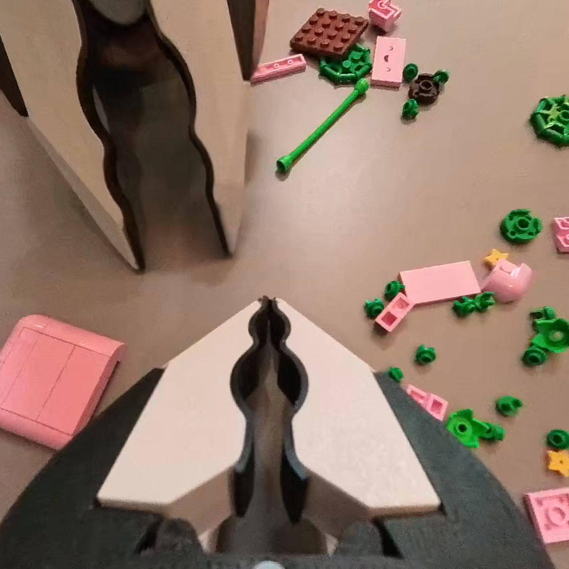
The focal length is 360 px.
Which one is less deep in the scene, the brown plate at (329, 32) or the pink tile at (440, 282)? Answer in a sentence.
Pretty sure it's the pink tile.
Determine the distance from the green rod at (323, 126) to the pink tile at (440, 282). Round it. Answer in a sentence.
They're about 4 inches apart.
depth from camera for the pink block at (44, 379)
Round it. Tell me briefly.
Somewhere near 5 inches.
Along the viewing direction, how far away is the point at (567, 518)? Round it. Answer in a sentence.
The point at (567, 518) sits about 5 inches away.
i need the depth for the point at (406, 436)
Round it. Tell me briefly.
Around 3 inches.
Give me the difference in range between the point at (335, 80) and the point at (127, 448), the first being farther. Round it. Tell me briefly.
Estimated 6 inches.
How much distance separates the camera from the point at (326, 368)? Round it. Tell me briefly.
Depth: 4 inches.
